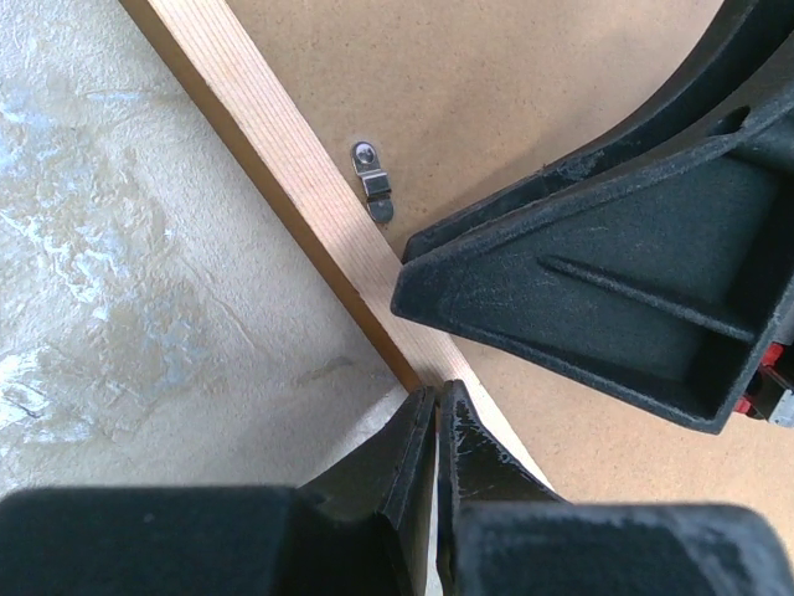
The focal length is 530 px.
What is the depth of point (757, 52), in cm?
13.2
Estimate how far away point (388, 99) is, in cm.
15.1
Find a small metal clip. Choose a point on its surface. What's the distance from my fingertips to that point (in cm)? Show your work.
Where the fingertips would meet: pixel (440, 393), depth ≈ 14.8 cm
Small metal clip: pixel (362, 154), depth ≈ 14.7 cm
Ahead = object depth - fingertip depth = 14.7 - 14.8 = -0.1 cm
Right of the fingertips ≈ -2.1 cm
Down from the fingertips ≈ -6.6 cm
Distance = sqrt(ahead^2 + right^2 + down^2) = sqrt((-0.1)^2 + (-2.1)^2 + (-6.6)^2) = 6.9 cm
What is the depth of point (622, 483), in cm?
20.5
